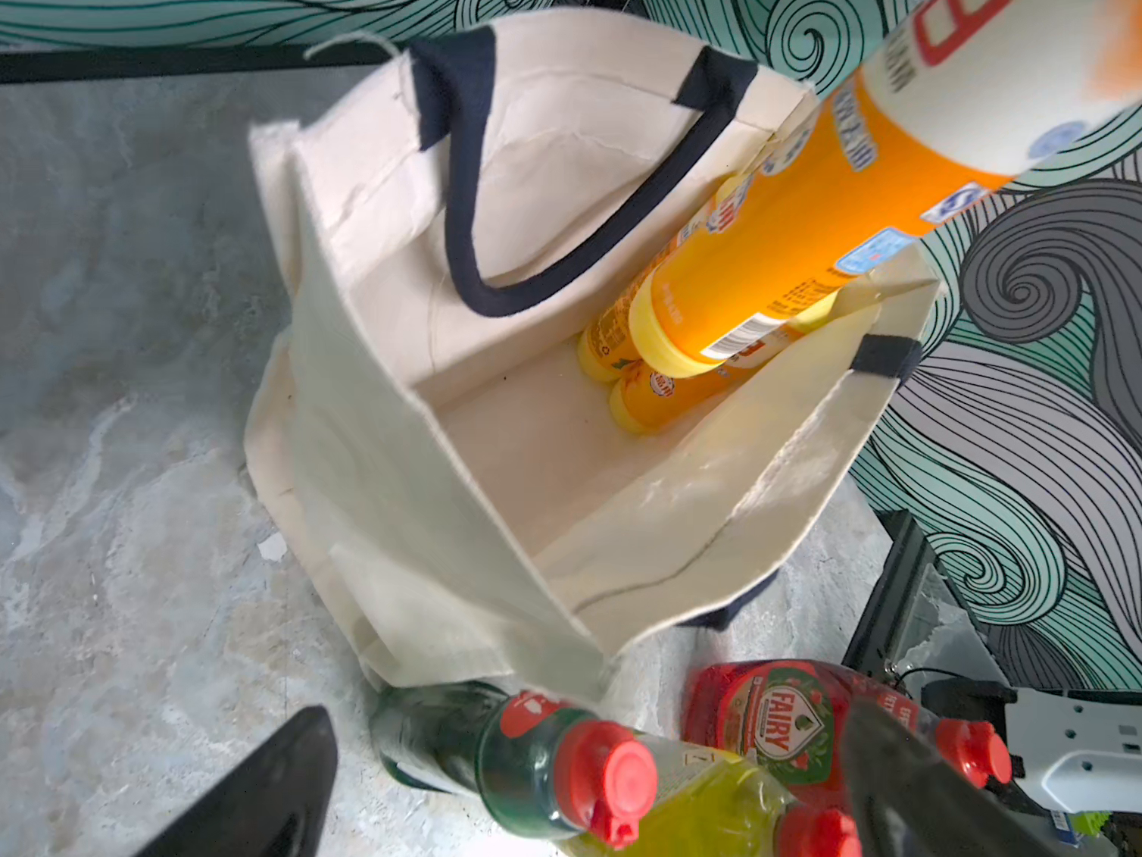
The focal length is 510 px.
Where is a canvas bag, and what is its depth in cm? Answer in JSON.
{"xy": [503, 537], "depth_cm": 11.4}
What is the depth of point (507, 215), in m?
0.272
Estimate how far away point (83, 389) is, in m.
0.281
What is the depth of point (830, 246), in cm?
15.8
